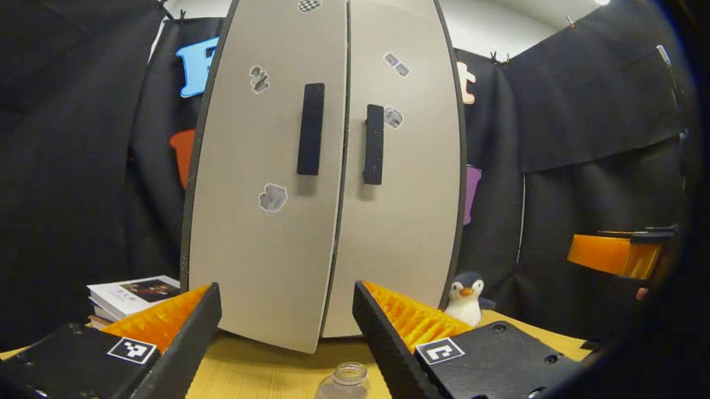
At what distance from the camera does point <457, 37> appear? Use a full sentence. The range from the camera to point <457, 37> is 85 cm.
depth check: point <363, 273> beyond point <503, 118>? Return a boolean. false
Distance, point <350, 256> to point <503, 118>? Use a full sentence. The direct distance between point <350, 256> and point <503, 118> works out to 80 cm.
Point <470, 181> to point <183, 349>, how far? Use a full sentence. From point <470, 181> to point <183, 349> it is 77 cm.
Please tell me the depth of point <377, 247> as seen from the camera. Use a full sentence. Along the camera's viewing axis, point <377, 247> is 28 cm out.
